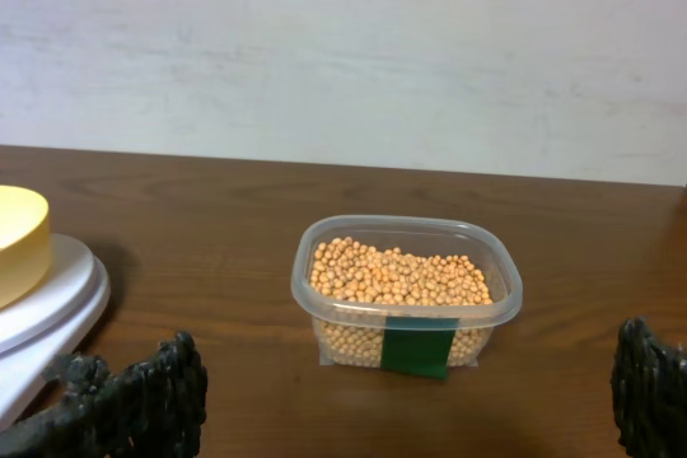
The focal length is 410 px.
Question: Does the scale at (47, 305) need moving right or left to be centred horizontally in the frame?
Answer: Right

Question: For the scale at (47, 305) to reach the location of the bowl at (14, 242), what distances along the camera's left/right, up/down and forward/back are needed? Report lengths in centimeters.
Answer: 0.4 cm to the left, 4.4 cm up and 2.0 cm back

